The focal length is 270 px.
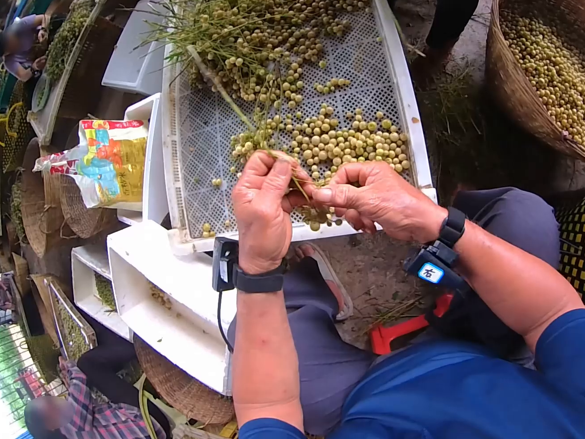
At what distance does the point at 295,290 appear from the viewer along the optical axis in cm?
62.7

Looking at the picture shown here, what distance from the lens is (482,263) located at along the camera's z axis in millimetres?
248

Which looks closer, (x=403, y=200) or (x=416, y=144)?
(x=403, y=200)

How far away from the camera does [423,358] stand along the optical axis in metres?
0.332

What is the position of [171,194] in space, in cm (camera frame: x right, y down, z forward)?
(-29.8, -5.6, 61.9)

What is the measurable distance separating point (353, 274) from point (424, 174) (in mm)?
483

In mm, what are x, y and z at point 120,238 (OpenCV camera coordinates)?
(-461, 56, 619)

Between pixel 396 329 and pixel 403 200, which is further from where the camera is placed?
pixel 396 329

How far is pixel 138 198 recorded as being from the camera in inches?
32.21

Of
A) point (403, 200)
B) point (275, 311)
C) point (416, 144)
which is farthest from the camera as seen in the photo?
point (416, 144)

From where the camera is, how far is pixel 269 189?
0.290 m

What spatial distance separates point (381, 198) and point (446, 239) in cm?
8.7

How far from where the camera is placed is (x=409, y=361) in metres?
0.346

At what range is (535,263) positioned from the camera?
0.226 meters

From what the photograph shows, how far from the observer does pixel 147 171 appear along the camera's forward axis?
2.524 ft

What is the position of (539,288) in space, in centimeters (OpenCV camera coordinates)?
(28.0, 8.8, 21.3)

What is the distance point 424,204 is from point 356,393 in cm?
31.7

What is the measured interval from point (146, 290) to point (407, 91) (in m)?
0.918

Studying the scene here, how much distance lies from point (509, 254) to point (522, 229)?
0.066 metres

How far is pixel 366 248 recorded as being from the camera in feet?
2.733

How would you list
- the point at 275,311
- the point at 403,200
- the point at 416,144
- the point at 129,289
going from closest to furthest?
1. the point at 403,200
2. the point at 275,311
3. the point at 416,144
4. the point at 129,289

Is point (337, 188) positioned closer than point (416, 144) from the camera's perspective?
Yes

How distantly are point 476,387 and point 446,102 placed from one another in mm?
678
